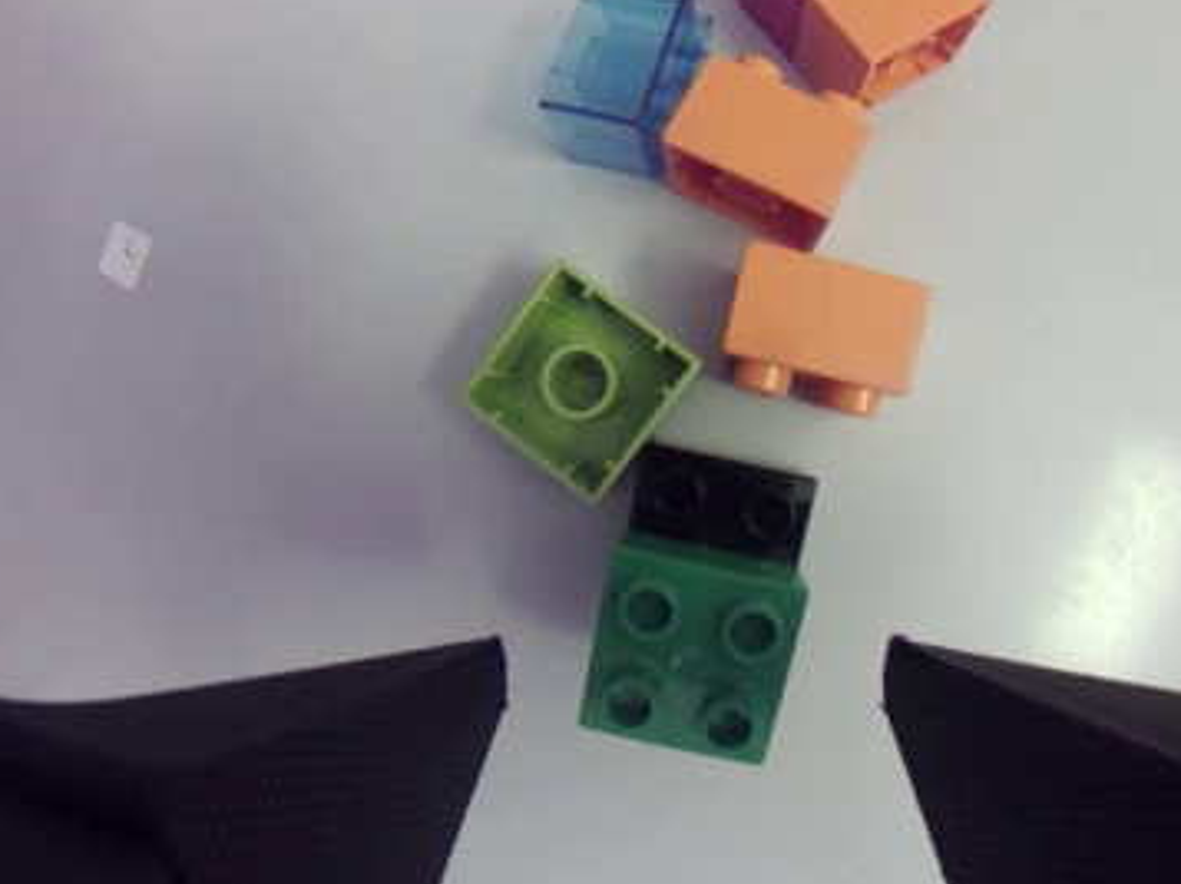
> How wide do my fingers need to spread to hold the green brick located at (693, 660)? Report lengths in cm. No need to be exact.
Probably around 3 centimetres.
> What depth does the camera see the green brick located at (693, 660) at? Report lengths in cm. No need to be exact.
Its depth is about 11 centimetres.
